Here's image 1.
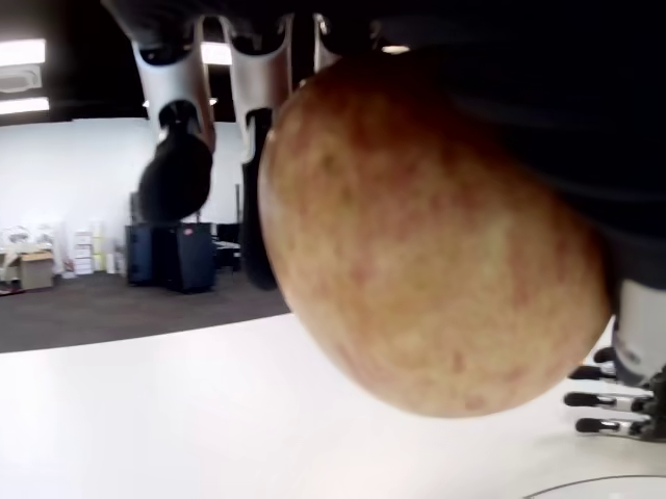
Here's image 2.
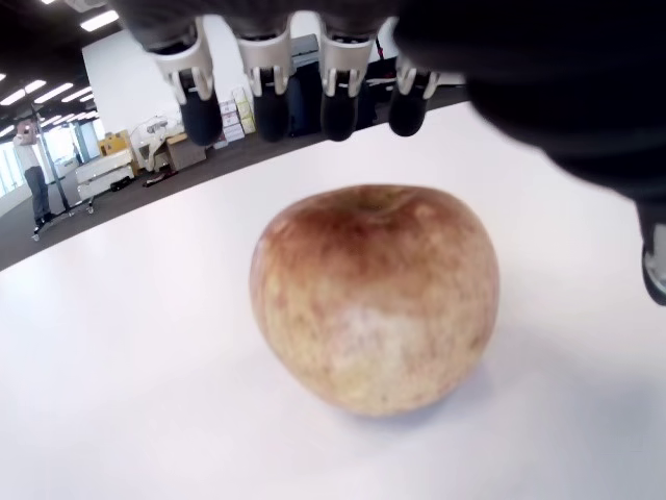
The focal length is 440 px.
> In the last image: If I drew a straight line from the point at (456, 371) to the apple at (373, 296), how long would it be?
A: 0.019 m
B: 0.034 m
B
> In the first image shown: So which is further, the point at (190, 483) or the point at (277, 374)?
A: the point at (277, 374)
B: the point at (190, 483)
A
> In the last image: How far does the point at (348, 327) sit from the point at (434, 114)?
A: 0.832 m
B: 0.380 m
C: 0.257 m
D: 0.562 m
D
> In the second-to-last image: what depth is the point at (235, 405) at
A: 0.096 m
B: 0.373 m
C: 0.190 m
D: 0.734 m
B
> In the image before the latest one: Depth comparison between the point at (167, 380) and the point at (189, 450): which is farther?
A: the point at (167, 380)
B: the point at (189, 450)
A
